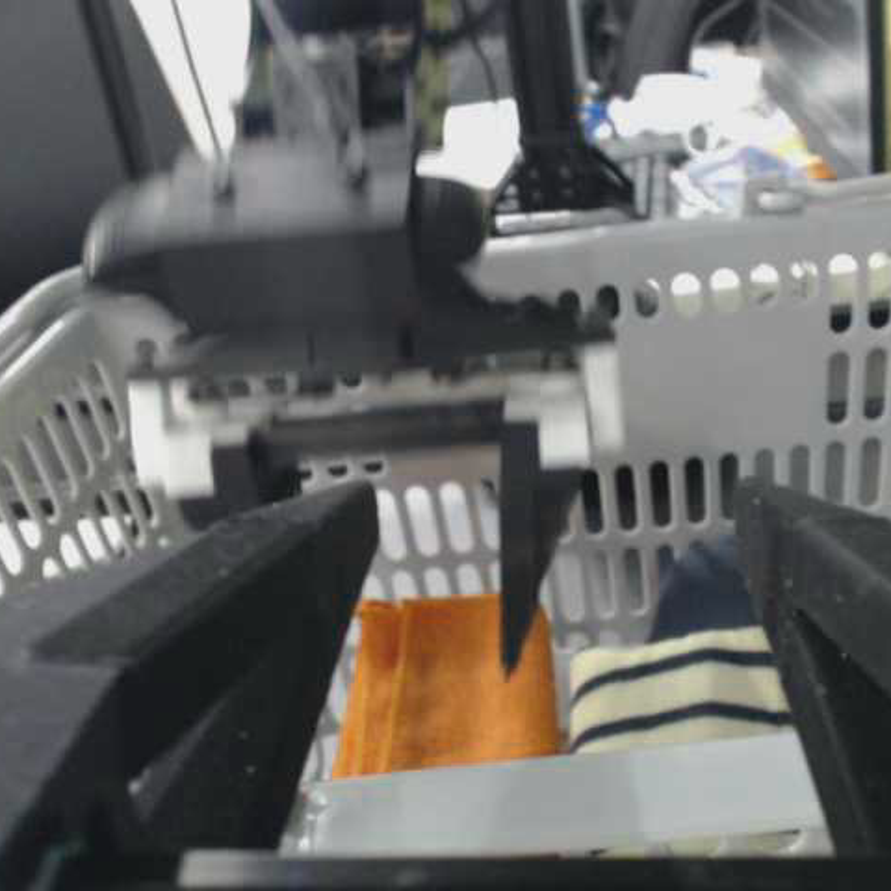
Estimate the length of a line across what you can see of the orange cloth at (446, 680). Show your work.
Actual span: about 6.5 cm
Edge pixels: (351, 689), (551, 672)
Span in the image = sqrt((551 - 351)^2 + (689 - 672)^2) = 201 px
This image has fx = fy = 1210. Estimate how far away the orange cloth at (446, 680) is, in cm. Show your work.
Distance from the camera = focal length * actual span / span in the image = 1210 * 6.5 / 201 = 39.1 cm
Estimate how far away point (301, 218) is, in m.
0.274
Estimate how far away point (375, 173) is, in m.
0.282
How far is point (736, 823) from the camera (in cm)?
24.2
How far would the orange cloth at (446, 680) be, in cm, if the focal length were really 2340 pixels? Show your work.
Distance from the camera = focal length * actual span / span in the image = 2340 * 6.5 / 201 = 75.7 cm
